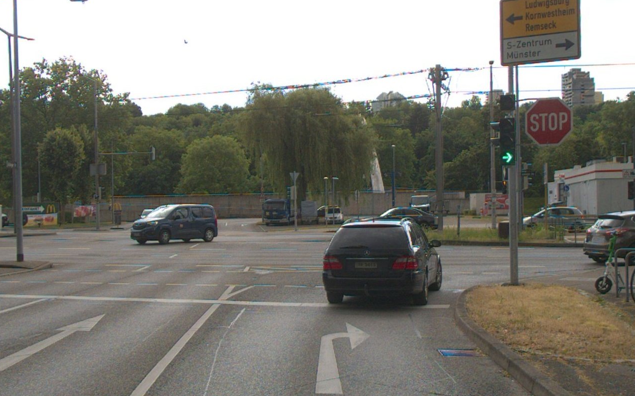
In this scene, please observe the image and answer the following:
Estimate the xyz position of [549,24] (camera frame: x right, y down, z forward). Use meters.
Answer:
(4.45, -3.18, 15.71)

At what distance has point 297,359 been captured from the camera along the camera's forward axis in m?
8.95

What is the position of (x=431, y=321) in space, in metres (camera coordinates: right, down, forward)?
(1.72, 1.78, 12.21)

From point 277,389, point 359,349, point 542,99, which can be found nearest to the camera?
point 277,389

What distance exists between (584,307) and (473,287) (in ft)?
11.3

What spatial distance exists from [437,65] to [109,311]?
2925cm

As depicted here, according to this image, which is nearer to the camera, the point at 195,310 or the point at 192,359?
the point at 192,359

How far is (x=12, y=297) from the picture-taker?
1517 centimetres

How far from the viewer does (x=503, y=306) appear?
12.7m

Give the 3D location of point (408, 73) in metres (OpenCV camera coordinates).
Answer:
(4.03, -5.26, 36.03)

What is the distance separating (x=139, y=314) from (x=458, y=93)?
32533 millimetres

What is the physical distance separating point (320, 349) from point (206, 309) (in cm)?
432

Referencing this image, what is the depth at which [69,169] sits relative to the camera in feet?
237

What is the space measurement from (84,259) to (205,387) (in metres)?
22.3

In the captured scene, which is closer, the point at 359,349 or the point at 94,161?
the point at 359,349

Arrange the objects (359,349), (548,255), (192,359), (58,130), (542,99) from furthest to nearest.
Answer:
(58,130) → (548,255) → (542,99) → (359,349) → (192,359)

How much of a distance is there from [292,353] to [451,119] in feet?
115

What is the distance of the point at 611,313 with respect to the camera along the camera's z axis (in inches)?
477

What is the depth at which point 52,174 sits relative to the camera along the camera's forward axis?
238 ft

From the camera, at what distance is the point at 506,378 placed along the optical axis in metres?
8.00

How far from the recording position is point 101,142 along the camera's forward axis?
77970 millimetres

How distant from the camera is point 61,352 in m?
8.98

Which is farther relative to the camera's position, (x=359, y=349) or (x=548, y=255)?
(x=548, y=255)
